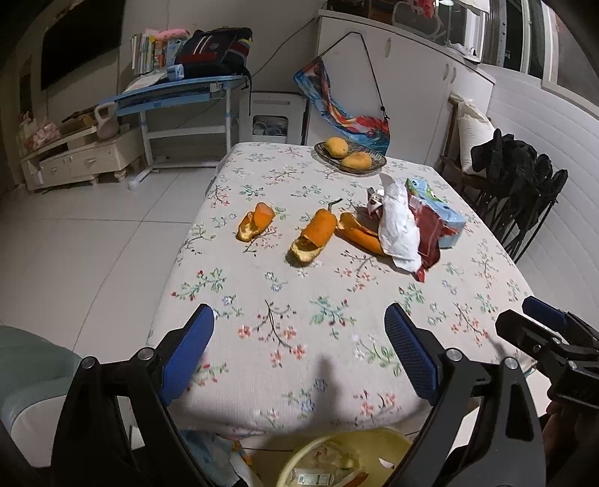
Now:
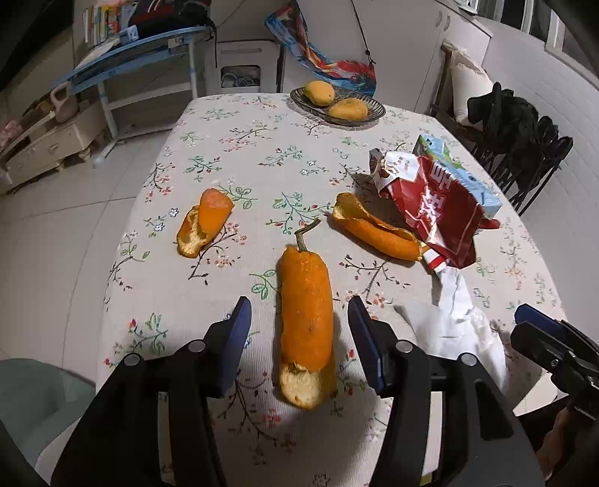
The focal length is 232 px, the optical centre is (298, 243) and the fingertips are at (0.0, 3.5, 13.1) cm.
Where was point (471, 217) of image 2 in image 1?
[435, 228]
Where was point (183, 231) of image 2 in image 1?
[243, 224]
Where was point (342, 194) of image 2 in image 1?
[344, 213]
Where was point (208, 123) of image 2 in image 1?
[252, 163]
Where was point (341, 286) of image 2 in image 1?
[340, 265]
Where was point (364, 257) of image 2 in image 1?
[358, 252]
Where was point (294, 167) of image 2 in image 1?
[315, 198]
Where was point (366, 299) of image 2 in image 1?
[356, 274]
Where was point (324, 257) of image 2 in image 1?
[330, 249]
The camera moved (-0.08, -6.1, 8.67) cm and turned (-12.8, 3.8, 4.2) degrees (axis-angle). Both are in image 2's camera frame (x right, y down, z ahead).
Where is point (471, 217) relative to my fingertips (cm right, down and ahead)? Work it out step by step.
Match in image 1: (435, 228)
Lens distortion: too large to triangulate
Depth by eye ≈ 14.8 cm
Right of the camera ≈ 14.1 cm
Down from the camera ≈ -2.1 cm
Offset = (right, down, depth) − fingertips = (14.1, -2.1, 14.8) − (0.0, 3.5, 13.1) = (14.1, -5.6, 1.7) cm
If I closed now, would that point be between the fingertips? no
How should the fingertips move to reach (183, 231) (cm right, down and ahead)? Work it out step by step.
Match in image 1: (243, 224)
Lens distortion: small
Corrected for the turn = (243, 224) rotated by (12.8, -3.8, -4.2) degrees = (220, 174)
Parallax in y = 174 − 231 = -57 px
Pixels from centre = 174 − 243 = -69 px
Depth = (focal length × move down − pixels from centre × move ahead) / parallax = (232 × (-6.1) − (-69) × 8.67) / (-57) = (-1415.2 − (-598.23)) / (-57) = -816.97 / (-57) = 14.3 cm
Right of the camera ≈ -7.7 cm
Down from the camera ≈ -0.8 cm
Offset = (right, down, depth) − fingertips = (-7.7, -0.8, 14.3) − (0.0, 3.5, 13.1) = (-7.7, -4.3, 1.2) cm
If I closed now, would that point be between the fingertips? no
